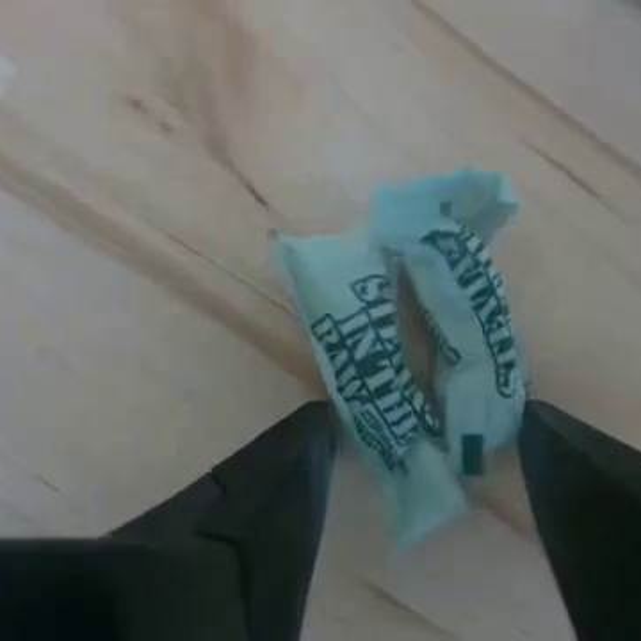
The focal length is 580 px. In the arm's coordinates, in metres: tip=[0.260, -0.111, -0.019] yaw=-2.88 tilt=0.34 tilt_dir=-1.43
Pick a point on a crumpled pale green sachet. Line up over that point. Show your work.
Crumpled pale green sachet: at (365, 365)
Where the gripper would land: (426, 422)
Gap right in the picture ≈ -0.012 m
Gap up in the picture ≈ 0.013 m
Picture right, in the arm's axes = (cos(yaw), sin(yaw)) = (cos(-2.88), sin(-2.88)) = (-0.966, -0.259)
Picture up, in the arm's axes = (-sin(yaw), cos(yaw)) = (0.259, -0.966)
Move = gap right * picture right + gap up * picture up = -0.012 * (-0.966, -0.259) + 0.013 * (0.259, -0.966) = (0.015, -0.009) m
New position = tip + move = (0.260, -0.111) + (0.015, -0.009) = (0.275, -0.120) m
Distance to move = sqrt(0.015^2 + (-0.009)^2) = 0.017 m
Lined up already (within 0.02 m)? 0.017 < 0.02, so yes
